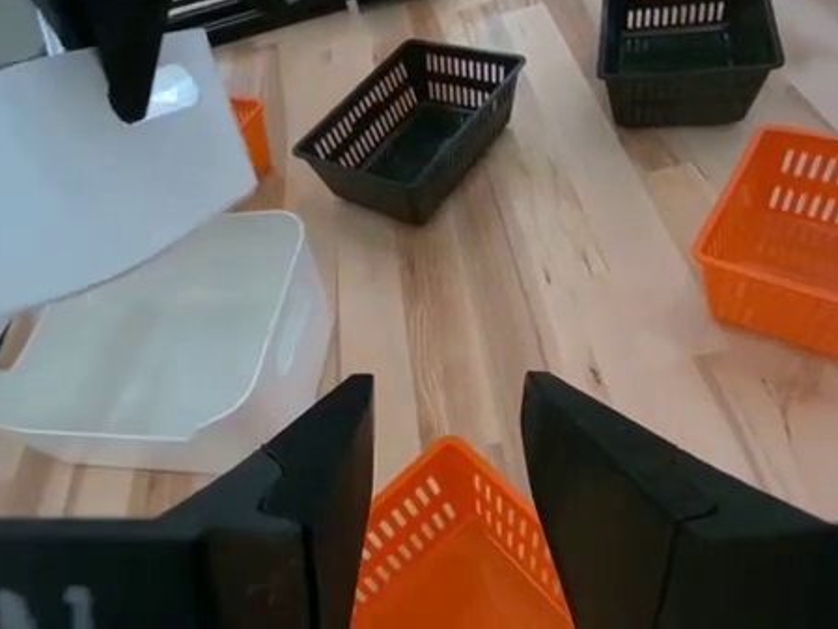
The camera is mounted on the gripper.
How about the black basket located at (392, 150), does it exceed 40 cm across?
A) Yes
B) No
B
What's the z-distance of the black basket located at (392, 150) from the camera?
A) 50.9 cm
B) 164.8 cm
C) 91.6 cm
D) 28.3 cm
A
